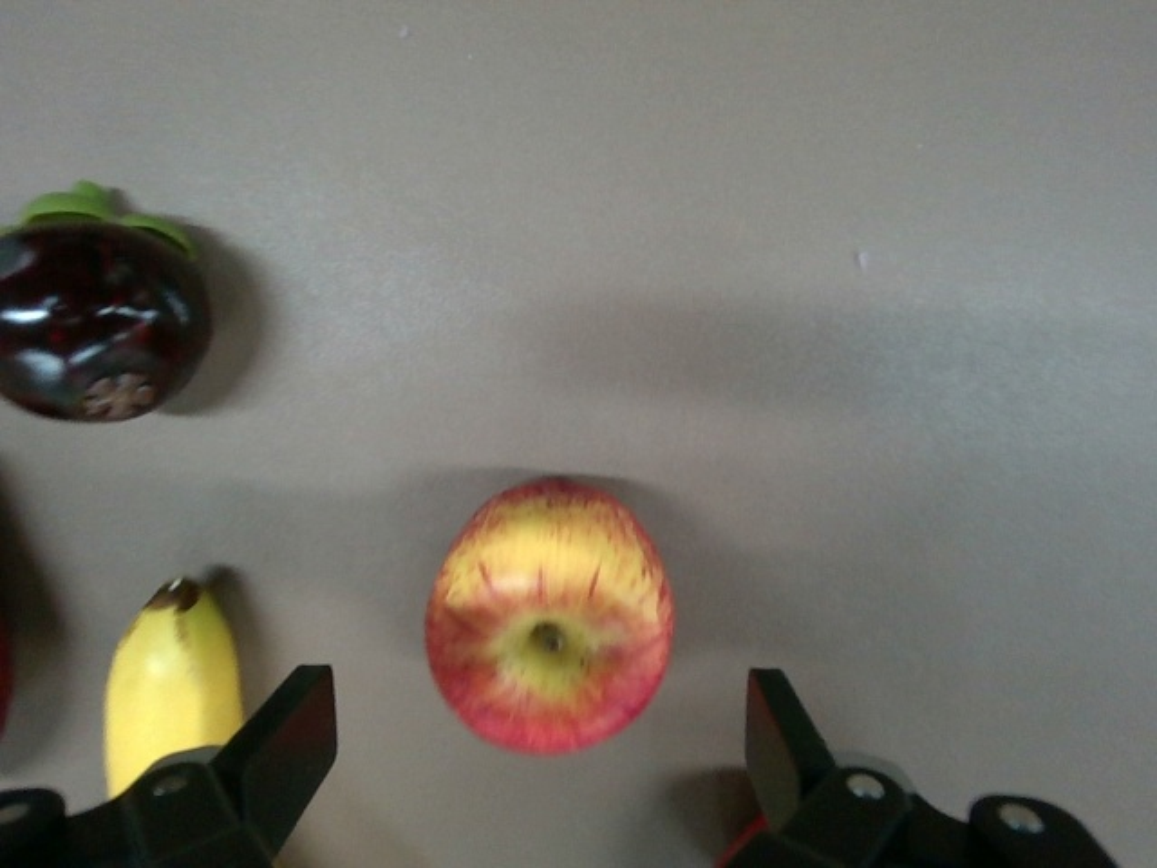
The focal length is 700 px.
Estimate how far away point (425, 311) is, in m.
0.23
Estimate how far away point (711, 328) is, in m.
0.23
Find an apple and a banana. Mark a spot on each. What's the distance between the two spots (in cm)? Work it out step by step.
Apple: pixel (552, 617), depth ≈ 18.2 cm
Banana: pixel (172, 679), depth ≈ 21.8 cm
Offset in the image plane ≈ 12.4 cm
Depth offset = 21.8 - 18.2 = 3.6 cm
Distance = √(offset in the image plane² + depth offset²) = √(12.4² + 3.6²) = 12.9 cm
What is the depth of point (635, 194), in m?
0.23
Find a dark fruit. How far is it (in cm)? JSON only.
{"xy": [100, 326], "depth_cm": 18.4}
